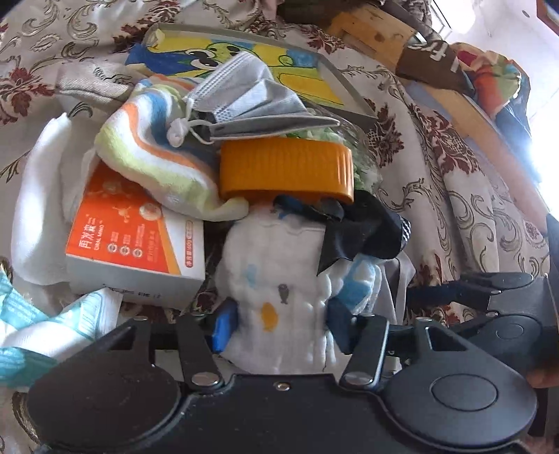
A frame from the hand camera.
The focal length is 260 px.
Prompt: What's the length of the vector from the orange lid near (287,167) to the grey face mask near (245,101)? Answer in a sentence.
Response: I get 5.6 cm.

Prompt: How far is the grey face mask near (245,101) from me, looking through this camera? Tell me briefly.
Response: About 16.0 cm.

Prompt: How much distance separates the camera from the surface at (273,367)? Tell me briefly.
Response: Roughly 13.7 cm.

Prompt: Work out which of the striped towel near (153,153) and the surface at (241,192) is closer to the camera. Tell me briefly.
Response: Going with the striped towel near (153,153).

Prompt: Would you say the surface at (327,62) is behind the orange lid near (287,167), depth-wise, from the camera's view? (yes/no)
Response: yes

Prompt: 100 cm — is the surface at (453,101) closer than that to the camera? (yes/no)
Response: yes

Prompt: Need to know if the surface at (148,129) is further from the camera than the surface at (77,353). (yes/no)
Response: yes

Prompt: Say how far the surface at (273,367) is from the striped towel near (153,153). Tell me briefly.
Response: Somewhere around 13.9 cm.

